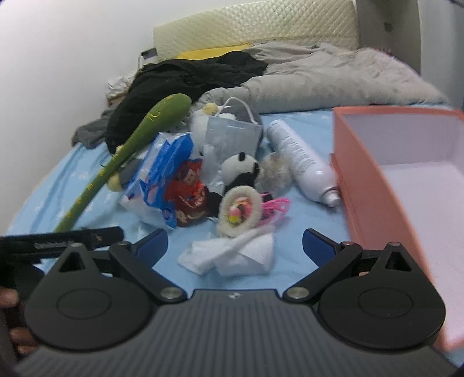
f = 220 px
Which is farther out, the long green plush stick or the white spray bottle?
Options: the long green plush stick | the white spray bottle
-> the long green plush stick
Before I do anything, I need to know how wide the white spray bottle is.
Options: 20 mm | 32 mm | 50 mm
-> 50 mm
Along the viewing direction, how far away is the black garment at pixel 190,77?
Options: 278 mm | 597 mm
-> 597 mm
